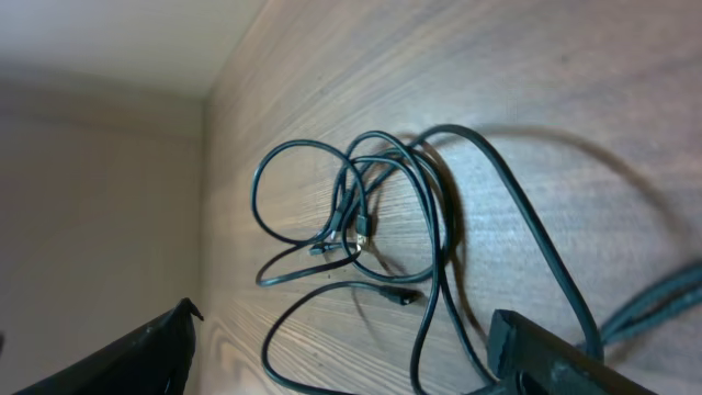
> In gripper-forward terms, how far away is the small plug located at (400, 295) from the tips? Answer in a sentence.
Projected onto the approach axis, the distance from the fingertips to the small plug located at (400, 295) comes to 153 mm.
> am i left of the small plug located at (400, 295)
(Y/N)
Y
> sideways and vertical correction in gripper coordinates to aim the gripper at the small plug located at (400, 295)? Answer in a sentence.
The sideways and vertical offset from the gripper's axis to the small plug located at (400, 295) is 42 mm to the right and 117 mm down.
